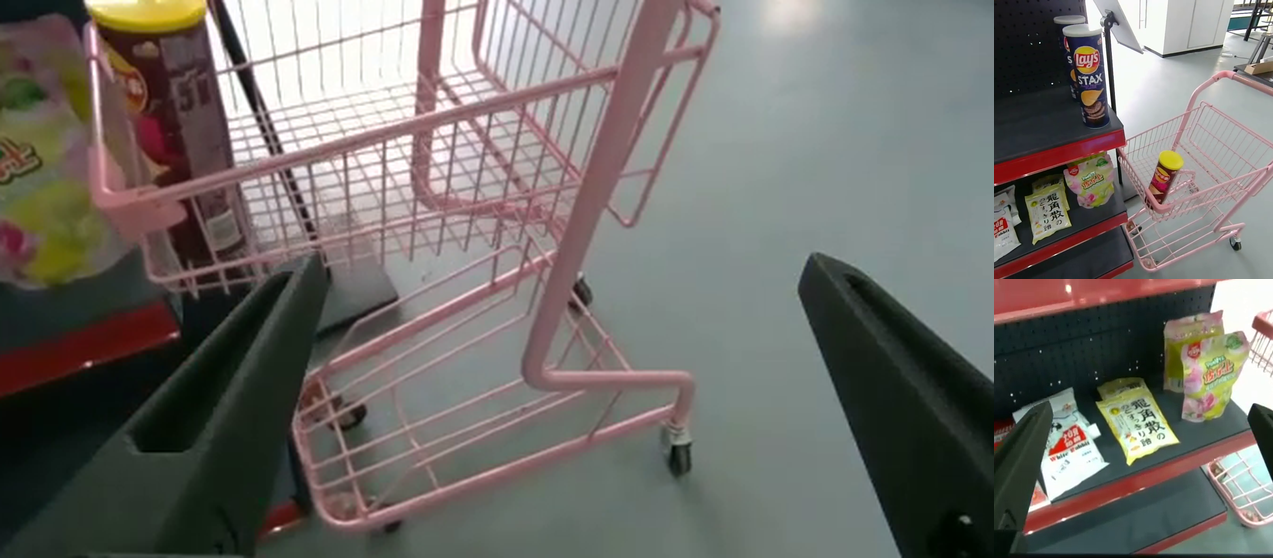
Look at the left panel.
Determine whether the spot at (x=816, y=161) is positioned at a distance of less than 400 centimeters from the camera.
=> yep
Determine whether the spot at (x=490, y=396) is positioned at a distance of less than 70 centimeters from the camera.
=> nope
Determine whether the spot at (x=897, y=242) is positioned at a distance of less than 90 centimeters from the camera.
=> nope
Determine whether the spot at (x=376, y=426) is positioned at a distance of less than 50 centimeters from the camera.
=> nope
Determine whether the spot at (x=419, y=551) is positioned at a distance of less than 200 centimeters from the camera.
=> yep
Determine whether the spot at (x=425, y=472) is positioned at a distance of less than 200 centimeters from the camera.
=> yep
